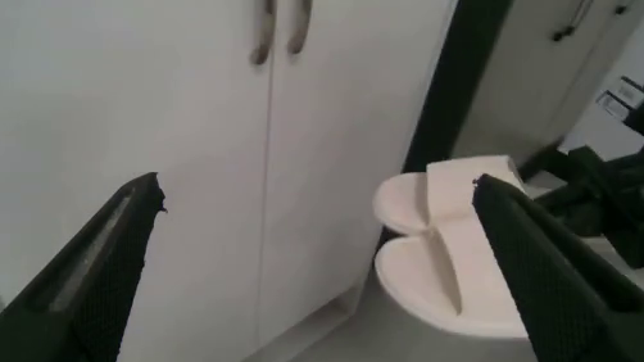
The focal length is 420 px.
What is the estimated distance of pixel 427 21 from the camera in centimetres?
36.5

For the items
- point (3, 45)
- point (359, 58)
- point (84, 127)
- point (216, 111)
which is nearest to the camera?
point (3, 45)

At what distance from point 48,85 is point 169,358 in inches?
9.03

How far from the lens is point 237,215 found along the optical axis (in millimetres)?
285

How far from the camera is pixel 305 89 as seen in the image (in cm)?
28.1

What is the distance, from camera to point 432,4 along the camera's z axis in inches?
14.23

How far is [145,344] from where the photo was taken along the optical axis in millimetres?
275

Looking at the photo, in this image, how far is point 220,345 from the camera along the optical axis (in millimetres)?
354

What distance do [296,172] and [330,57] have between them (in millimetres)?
85

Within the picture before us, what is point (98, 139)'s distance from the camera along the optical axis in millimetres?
184

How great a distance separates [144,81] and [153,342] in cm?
18.8

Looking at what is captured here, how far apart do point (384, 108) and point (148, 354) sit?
0.272 metres

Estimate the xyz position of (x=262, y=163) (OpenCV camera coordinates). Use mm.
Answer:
(-42, -11, 280)

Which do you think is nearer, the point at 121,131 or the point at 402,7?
the point at 121,131

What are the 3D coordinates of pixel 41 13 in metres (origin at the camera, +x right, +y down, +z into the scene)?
(-0.103, -0.062, 0.147)

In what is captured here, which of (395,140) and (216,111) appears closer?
(216,111)

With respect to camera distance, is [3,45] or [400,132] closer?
[3,45]

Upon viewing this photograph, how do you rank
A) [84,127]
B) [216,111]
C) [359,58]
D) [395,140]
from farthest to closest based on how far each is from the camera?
[395,140], [359,58], [216,111], [84,127]

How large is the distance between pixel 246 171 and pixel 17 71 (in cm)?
14.4

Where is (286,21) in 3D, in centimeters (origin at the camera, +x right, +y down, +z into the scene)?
(-2.1, -9.1, 24.3)

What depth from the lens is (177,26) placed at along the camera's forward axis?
19.1 cm

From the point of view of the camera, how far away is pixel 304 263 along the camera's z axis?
1.279ft

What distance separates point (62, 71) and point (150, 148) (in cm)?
5.7
